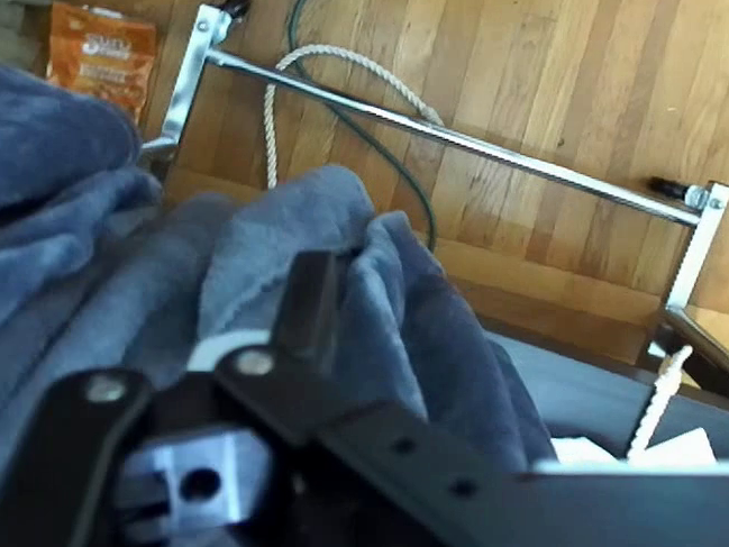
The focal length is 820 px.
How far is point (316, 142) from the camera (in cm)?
117.6
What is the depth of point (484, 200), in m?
1.194
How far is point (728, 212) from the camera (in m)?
1.210
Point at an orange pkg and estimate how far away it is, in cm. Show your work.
Location: (102, 57)
Edges: (47, 39), (150, 74)
Span in the image = √((150 − 47)² + (74 − 39)²) = 109 px
True span ≈ 14.4 cm
Depth = focal length × true span / span in the image = 820 × 14.4 / 109 = 108.3 cm
